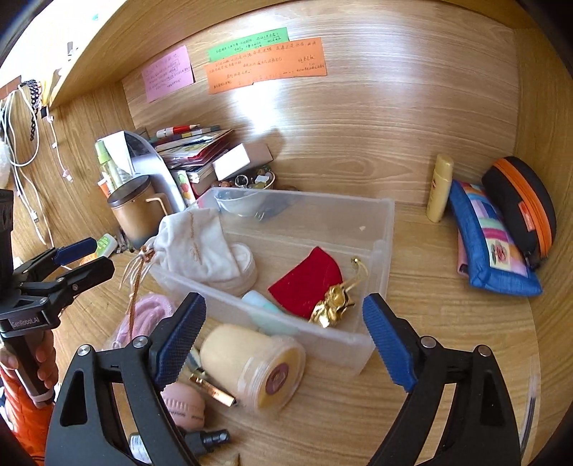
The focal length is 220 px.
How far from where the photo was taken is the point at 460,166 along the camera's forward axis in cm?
25.2

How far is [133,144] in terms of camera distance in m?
0.273

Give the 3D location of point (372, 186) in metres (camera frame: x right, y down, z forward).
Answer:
(0.149, -0.085, 0.341)

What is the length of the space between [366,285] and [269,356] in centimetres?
14.4

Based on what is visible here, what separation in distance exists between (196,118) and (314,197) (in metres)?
0.301

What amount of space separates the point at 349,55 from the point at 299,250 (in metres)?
0.287

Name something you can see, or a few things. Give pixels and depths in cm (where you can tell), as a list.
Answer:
- bin (385, 229)
- jar (258, 365): 12.2 cm

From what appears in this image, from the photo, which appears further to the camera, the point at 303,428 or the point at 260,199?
the point at 260,199

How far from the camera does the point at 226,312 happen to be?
0.605 ft

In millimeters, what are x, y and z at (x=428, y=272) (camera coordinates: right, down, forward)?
(177, 42, 224)

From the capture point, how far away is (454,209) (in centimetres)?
23.4

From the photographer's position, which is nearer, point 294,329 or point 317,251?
point 294,329

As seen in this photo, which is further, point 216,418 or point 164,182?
point 164,182

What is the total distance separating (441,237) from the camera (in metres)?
0.262

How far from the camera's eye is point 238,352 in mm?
135

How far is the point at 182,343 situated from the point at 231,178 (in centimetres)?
30.9

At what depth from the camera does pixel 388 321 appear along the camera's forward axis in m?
0.081

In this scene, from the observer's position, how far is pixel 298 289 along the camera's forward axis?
22.7cm
